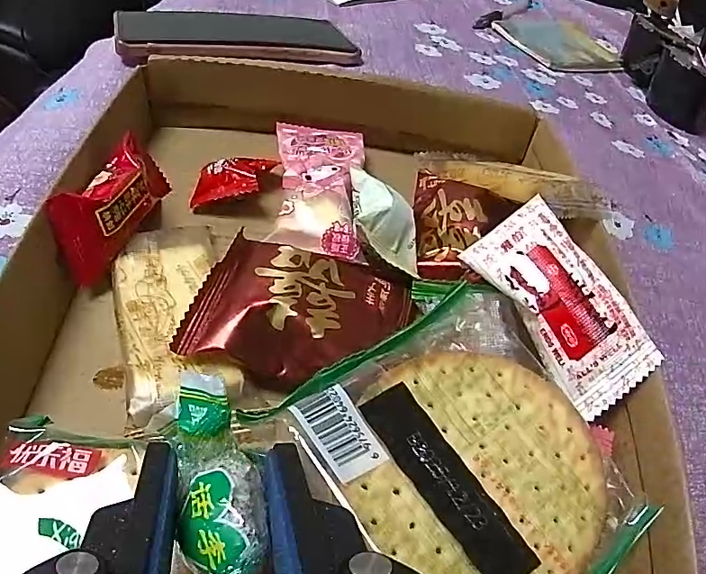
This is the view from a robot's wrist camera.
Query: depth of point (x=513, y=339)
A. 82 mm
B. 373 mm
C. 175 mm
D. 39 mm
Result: C
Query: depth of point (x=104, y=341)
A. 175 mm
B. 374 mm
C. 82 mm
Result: A
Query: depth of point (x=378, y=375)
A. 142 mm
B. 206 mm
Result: A
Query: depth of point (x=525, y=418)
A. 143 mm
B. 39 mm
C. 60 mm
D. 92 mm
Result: A
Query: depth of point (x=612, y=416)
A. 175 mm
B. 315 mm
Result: A
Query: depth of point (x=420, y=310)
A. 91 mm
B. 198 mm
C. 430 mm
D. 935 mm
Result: B
